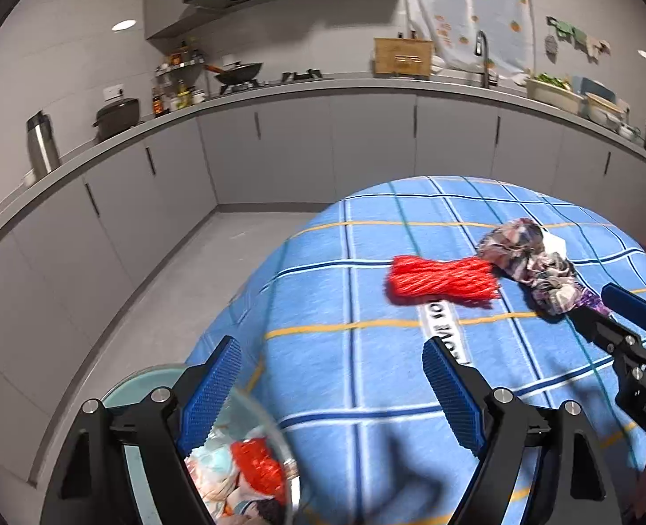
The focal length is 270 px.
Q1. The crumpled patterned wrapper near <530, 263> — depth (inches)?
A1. ~9.3 in

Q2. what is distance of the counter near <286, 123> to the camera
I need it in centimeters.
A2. ~130.7 cm

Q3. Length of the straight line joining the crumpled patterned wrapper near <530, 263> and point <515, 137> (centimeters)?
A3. ~125.8 cm

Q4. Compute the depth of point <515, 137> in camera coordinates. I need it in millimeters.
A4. ~1026 mm

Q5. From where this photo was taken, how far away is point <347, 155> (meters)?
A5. ~1.355 m

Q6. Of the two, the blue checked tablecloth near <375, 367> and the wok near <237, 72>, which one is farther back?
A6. The wok

